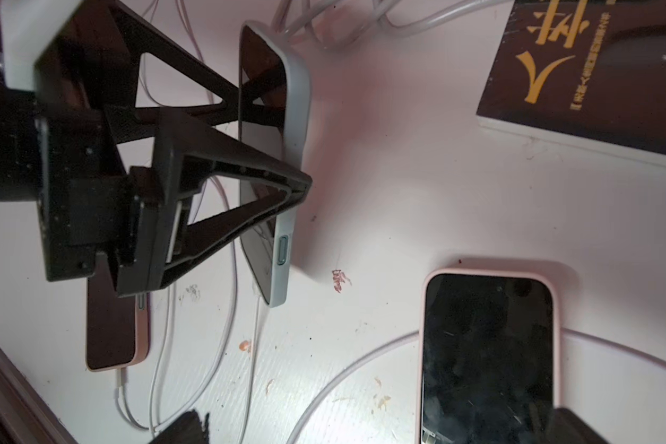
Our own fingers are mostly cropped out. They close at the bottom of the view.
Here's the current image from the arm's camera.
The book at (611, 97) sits 0.199 m from the camera.
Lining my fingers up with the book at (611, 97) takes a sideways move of 0.133 m right.
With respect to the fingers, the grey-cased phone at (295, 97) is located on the left.
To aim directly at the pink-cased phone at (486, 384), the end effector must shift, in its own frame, down.
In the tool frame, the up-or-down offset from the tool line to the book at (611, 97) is 0.059 m up.
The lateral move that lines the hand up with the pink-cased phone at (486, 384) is 0.063 m right.
